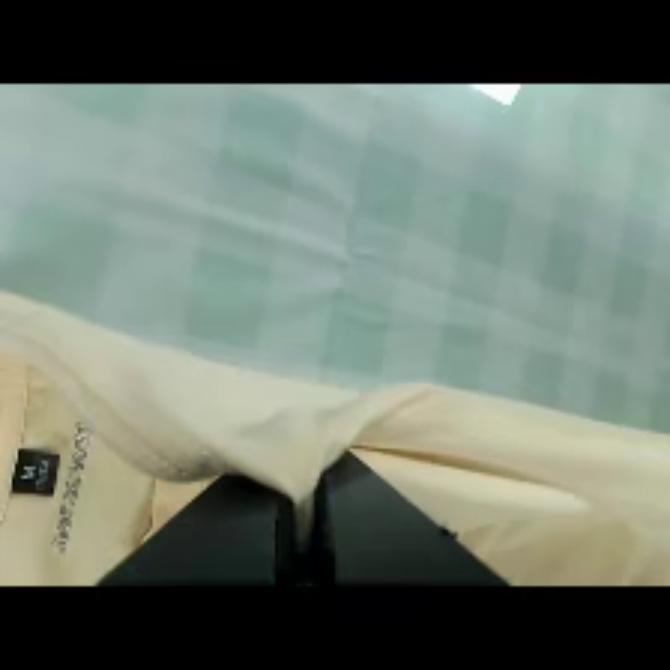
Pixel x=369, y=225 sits 37.3 cm from the camera.
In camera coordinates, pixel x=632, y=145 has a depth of 49.8 cm.
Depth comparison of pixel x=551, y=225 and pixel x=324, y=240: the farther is pixel x=551, y=225.
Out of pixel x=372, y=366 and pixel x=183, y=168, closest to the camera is pixel x=183, y=168.
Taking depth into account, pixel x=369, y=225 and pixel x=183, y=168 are 10.4 cm apart.
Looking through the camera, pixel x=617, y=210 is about 49.5 cm away.
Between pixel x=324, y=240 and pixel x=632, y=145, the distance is 27.2 cm.
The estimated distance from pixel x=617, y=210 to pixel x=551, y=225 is 7.4 cm.
